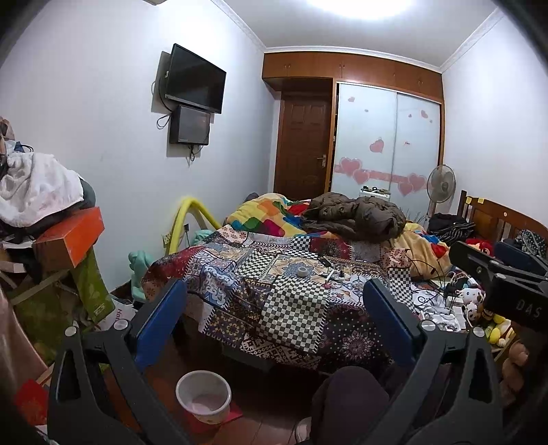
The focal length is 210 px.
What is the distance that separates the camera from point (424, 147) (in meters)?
2.106

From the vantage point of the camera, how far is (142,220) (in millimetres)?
1221

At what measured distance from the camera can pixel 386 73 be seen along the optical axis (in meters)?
1.960

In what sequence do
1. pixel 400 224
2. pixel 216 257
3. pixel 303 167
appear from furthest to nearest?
1. pixel 303 167
2. pixel 400 224
3. pixel 216 257

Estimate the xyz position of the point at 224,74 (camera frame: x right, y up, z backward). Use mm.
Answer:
(-463, 1357, -1565)

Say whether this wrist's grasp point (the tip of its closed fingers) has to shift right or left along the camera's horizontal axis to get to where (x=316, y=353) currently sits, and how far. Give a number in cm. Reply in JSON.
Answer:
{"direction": "right", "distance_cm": 12.7}

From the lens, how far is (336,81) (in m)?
2.215

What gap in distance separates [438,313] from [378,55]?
298.3cm

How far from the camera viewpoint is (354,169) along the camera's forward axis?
2473 mm

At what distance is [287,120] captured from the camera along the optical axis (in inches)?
124.41

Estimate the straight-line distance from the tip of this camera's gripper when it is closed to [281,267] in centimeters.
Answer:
69.7

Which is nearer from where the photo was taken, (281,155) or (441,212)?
(441,212)

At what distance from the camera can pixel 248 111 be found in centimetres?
234.5

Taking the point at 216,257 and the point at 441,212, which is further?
the point at 441,212

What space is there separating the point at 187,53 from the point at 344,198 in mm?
1545

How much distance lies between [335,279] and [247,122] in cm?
228.8

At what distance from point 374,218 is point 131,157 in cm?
140.0

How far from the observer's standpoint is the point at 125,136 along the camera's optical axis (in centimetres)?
94.5

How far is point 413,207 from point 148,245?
2952mm

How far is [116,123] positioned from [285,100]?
2.850 meters

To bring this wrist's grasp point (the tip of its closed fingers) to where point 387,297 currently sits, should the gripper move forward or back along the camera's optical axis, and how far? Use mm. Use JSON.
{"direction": "back", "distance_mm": 36}

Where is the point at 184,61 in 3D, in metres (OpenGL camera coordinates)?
(-0.647, 1.138, -1.069)

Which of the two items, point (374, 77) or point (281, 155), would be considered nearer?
point (374, 77)

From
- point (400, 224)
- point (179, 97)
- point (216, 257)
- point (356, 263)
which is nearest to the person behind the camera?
point (216, 257)

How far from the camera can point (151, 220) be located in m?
1.296

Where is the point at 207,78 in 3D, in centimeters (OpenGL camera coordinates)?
(-55.3, 116.4, -137.3)

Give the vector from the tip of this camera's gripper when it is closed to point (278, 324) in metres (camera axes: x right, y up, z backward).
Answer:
(0.013, -0.283, -0.458)
